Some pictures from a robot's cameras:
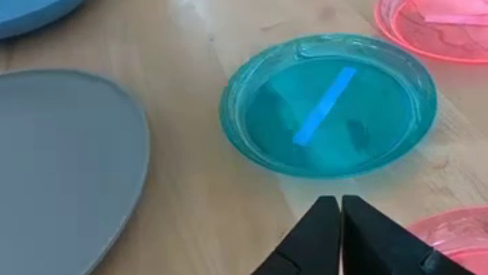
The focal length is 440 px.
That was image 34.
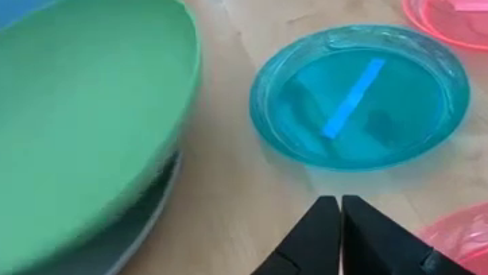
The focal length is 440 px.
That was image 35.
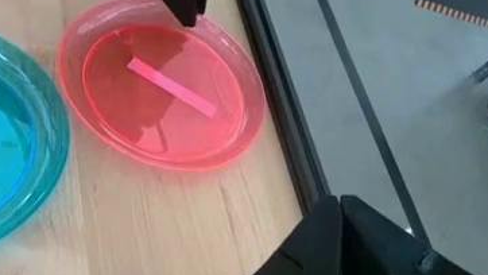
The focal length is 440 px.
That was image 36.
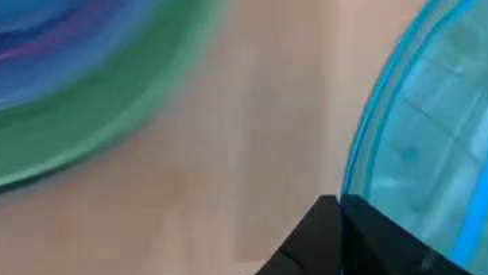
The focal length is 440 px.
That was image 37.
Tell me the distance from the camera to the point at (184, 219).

roughly 23.6 centimetres

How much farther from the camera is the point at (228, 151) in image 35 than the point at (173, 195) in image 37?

7.8 centimetres

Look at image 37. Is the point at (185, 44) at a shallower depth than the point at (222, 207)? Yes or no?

yes

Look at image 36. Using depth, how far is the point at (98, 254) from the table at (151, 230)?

roughly 3.5 centimetres

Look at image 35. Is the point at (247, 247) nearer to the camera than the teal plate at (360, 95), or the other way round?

the point at (247, 247)

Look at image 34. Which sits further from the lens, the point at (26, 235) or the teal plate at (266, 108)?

the teal plate at (266, 108)

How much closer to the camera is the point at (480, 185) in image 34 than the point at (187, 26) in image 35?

4.7 centimetres

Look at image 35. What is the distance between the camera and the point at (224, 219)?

roughly 27.4 centimetres

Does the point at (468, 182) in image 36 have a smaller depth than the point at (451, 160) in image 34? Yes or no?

no

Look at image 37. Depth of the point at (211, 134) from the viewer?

roughly 24.0 centimetres

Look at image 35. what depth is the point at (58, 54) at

roughly 36.6 centimetres

